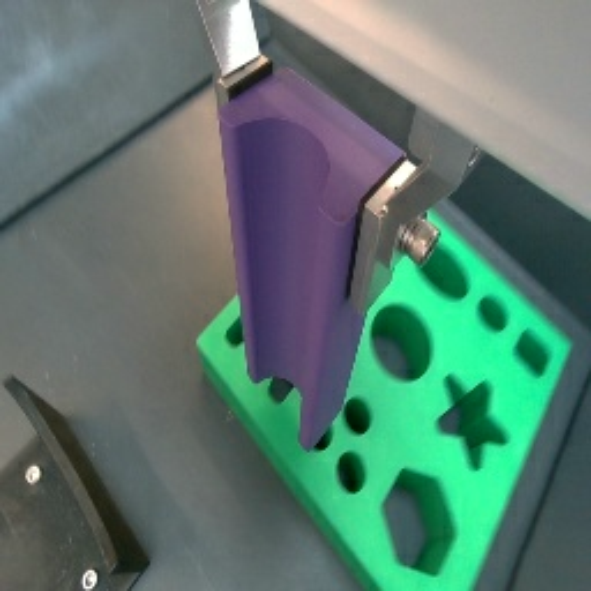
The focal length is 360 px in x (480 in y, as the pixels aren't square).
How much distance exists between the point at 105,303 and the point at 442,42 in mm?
343

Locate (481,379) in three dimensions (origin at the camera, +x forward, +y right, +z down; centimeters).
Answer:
(29.3, 15.8, 5.2)

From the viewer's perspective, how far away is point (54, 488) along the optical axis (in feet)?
0.898

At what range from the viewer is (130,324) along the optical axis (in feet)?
1.100

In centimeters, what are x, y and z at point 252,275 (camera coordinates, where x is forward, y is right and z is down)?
(17.1, -1.7, -0.7)

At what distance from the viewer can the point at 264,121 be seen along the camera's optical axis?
128 millimetres

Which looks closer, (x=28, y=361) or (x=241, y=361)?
(x=241, y=361)

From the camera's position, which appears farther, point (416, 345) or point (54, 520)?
point (416, 345)

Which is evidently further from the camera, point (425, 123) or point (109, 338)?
point (109, 338)

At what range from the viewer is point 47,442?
0.778ft

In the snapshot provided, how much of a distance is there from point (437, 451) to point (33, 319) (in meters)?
0.358

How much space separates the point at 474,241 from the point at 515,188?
0.188 ft

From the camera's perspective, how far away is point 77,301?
0.338 metres

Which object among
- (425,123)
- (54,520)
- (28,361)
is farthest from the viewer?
(28,361)

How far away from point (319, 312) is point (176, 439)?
0.218 m

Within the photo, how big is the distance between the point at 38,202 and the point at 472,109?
16.77 inches

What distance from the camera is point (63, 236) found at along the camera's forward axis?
362 millimetres

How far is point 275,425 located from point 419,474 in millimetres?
109

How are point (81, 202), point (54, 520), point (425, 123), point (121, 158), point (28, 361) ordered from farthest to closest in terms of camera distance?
point (121, 158), point (81, 202), point (28, 361), point (54, 520), point (425, 123)

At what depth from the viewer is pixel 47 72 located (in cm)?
36.5

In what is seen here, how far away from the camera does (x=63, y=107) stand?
0.374m

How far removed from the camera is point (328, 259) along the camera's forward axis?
0.114 m

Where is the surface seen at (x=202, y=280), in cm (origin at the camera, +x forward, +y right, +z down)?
(35.9, -8.7, -1.1)
